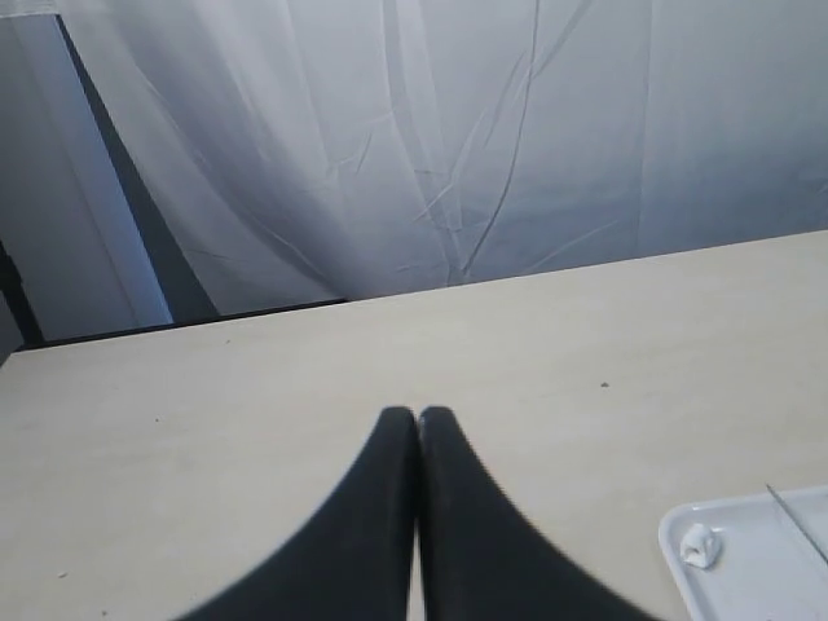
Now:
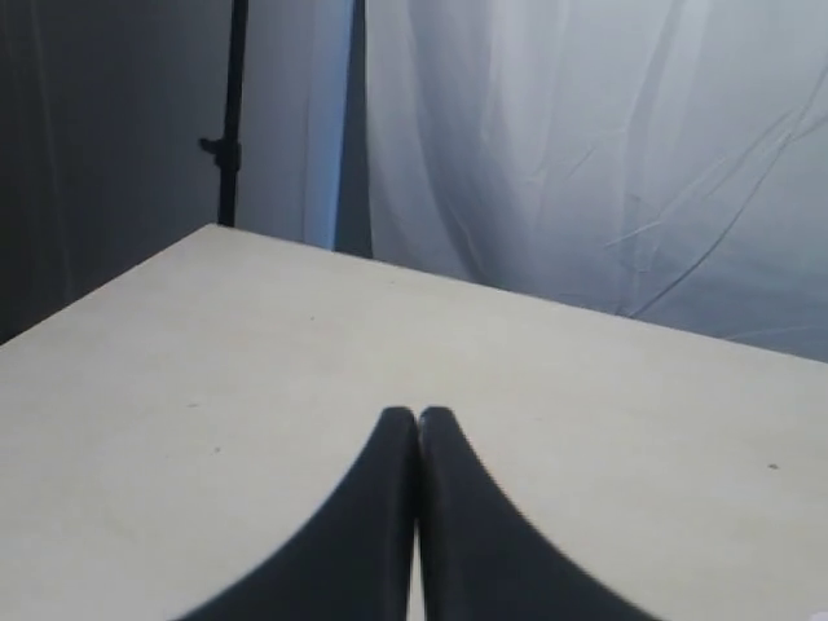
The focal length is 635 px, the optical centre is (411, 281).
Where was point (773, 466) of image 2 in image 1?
[604, 384]
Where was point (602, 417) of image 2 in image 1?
[456, 401]
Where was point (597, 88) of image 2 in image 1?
[350, 82]
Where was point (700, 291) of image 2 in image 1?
[510, 229]
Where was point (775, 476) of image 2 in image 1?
[606, 394]
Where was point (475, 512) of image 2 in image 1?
on the gripper
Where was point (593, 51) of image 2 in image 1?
[332, 49]
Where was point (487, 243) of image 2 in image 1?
[311, 253]
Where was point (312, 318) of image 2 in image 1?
[159, 420]
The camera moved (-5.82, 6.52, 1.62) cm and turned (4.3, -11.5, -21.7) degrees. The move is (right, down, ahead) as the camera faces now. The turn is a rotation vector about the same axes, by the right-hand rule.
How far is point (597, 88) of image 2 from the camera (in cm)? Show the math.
Match in image 1: (350, 82)
Lens distortion: small
Corrected for the turn = (350, 82) rotated by (-4.3, 11.5, 21.7) degrees = (543, 146)
Shift in y = 146 − 88 = 58 px
Pixels from centre = 146 − 281 = -135 px
Depth = (focal length × move down − pixels from centre × move ahead) ÷ shift = (635 × 6.52 − (-135) × 1.62) ÷ 58 = (4140.2 − (-218.7)) ÷ 58 = 4358.9 ÷ 58 = 75.2 cm
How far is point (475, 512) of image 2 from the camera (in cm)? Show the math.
Match in image 1: it moves with the camera, so can't triangulate
Estimated depth ≈ 8.0 cm
